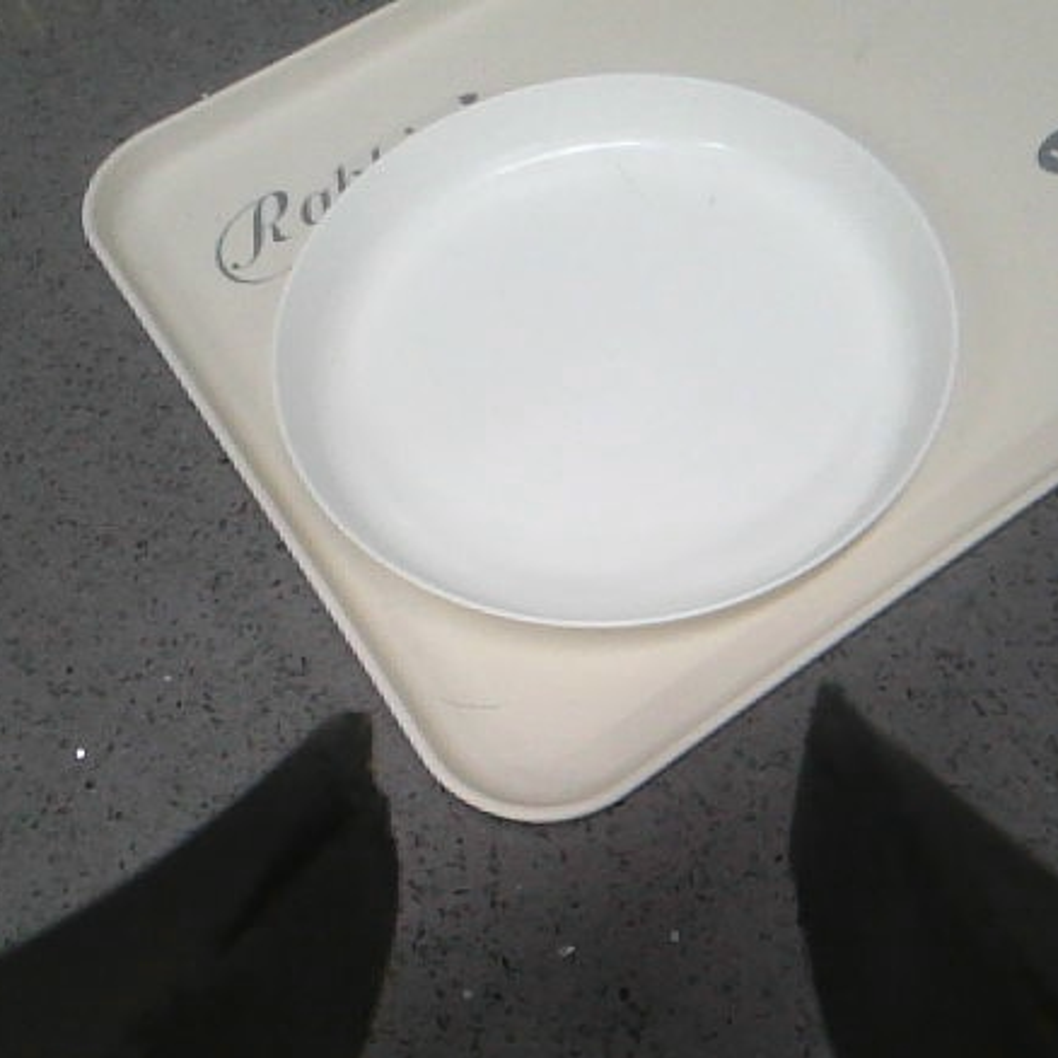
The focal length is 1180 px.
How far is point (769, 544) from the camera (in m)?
0.303
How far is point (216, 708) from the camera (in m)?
0.298
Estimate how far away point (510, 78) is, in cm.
40.0
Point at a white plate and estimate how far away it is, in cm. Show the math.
Position in the image: (614, 349)
Endpoints: (276, 350), (955, 350)
Size in the image = 955 − 276 = 679 px
True size ≈ 18.4 cm
Depth = focal length × true size / size in the image = 1180 × 18.4 / 679 = 32.0 cm
